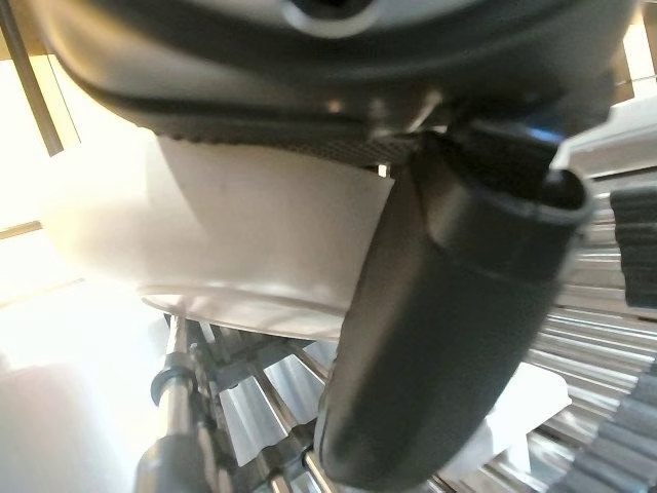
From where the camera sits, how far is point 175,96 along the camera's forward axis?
49 mm

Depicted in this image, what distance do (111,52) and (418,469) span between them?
93 millimetres

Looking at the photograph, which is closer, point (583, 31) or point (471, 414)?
point (583, 31)

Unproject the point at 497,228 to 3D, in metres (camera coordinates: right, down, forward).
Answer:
(0.022, -0.005, 0.043)

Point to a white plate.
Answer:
[205,225]

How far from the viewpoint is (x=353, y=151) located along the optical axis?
6.2 centimetres

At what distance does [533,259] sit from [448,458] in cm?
4.9

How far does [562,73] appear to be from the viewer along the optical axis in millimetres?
43

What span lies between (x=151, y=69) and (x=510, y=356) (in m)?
0.072

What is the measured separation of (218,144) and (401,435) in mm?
71

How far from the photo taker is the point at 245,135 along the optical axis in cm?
6.0

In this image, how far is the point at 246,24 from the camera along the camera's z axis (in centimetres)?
4.0

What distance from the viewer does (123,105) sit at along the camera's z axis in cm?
5.3

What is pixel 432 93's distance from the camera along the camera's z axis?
0.047 metres

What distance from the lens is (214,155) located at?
65 millimetres

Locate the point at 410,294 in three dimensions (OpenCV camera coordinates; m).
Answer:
(0.011, 0.005, 0.051)
